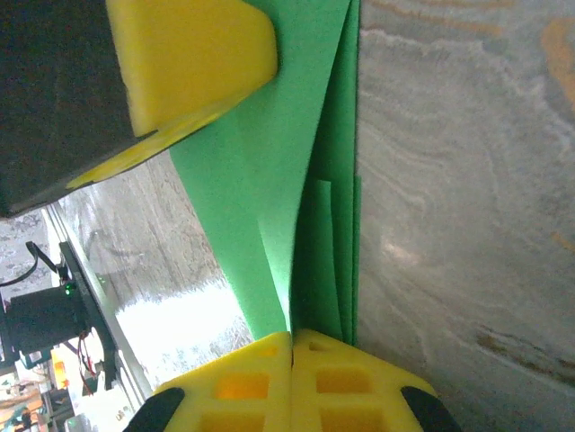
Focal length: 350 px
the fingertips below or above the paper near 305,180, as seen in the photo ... below
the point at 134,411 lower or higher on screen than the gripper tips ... lower
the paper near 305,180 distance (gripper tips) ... 45 mm
